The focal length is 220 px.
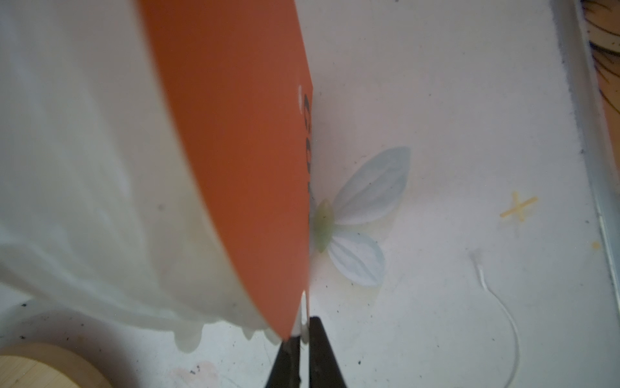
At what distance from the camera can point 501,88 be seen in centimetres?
13.5

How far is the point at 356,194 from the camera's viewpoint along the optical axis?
0.141 meters

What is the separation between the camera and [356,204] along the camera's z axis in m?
0.142

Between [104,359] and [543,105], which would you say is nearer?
[543,105]

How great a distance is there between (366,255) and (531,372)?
5.33 inches

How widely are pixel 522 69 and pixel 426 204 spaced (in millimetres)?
95

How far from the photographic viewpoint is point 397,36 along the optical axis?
134 mm

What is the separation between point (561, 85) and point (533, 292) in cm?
12.2

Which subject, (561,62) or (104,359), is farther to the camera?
(104,359)

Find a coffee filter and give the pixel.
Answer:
[304, 302]

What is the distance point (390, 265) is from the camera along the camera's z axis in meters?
0.144

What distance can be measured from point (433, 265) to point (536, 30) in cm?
14.7

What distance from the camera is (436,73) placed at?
13.5cm

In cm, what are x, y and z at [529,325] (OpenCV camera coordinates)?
(15.0, 7.5, 14.4)

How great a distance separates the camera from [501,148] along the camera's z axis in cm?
13.7

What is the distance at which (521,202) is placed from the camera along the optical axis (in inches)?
5.47

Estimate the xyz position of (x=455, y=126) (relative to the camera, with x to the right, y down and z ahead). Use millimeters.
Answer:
(96, -47, 137)
